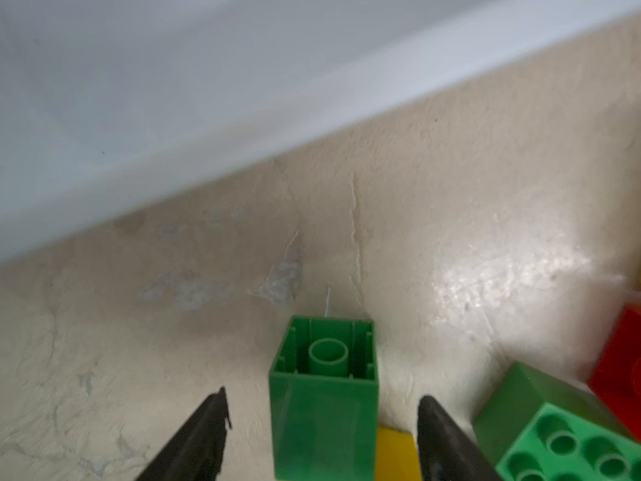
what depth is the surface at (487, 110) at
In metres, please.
Roughly 0.09 m
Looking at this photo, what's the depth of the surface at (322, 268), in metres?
Roughly 0.11 m
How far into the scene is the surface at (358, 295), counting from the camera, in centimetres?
Roughly 11 cm
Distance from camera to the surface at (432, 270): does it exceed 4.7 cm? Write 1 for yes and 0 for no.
1
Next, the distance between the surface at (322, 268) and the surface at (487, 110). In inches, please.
Roughly 3 in
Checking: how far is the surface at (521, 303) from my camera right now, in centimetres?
Roughly 11 cm
